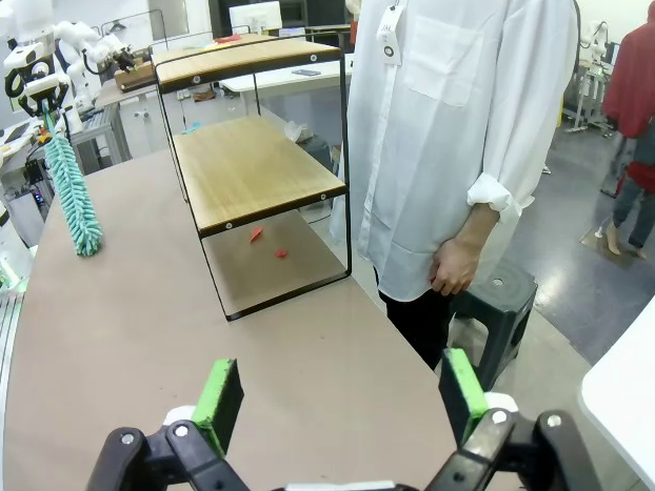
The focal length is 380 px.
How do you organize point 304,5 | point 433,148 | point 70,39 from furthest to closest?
point 304,5, point 70,39, point 433,148

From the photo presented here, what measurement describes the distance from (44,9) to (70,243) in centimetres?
53.3

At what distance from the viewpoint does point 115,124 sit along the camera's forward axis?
7.537ft

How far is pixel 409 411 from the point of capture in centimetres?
40.6

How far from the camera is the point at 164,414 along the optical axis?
410mm

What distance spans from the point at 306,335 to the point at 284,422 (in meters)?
0.13

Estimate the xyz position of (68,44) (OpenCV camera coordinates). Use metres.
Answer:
(-1.674, -1.322, 1.814)

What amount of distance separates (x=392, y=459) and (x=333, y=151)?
225.2 centimetres

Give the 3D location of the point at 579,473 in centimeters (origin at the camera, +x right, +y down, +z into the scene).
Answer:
(5.8, 5.2, 6.2)

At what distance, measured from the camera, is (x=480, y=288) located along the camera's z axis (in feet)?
3.77

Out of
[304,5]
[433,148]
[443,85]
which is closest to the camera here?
[443,85]

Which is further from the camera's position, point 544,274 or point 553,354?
point 544,274

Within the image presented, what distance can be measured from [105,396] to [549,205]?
8.726 feet

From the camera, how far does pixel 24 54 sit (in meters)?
0.52

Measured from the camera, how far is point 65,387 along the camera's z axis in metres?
0.43

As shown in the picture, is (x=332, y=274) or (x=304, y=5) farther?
(x=304, y=5)

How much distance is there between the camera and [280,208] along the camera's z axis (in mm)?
478

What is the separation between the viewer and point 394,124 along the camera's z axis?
60.9 centimetres

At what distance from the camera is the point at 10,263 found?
0.79 m

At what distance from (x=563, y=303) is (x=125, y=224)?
6.023 feet

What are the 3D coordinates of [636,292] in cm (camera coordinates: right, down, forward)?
(169.1, 24.7, 157.8)

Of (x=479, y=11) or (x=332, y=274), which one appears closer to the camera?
(x=479, y=11)

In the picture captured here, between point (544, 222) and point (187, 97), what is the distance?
499.4 centimetres
